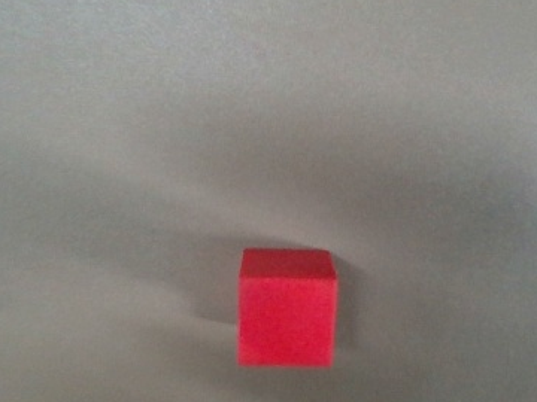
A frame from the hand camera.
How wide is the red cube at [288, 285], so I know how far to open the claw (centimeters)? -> 3.2 centimeters or so.
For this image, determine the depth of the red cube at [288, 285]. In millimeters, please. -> Depth: 191 millimeters.
